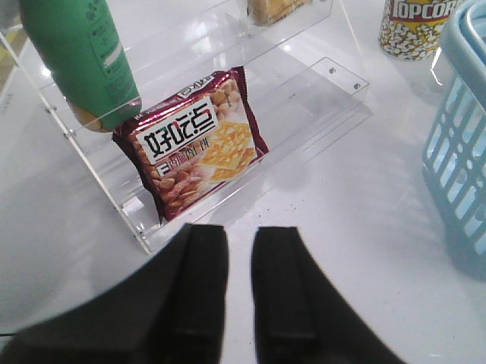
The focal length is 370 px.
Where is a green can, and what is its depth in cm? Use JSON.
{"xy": [73, 34], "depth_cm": 28.2}
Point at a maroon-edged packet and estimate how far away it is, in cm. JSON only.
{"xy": [191, 144], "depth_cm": 36.7}
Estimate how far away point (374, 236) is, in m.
0.397
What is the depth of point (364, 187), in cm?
43.3
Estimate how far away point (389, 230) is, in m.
0.401
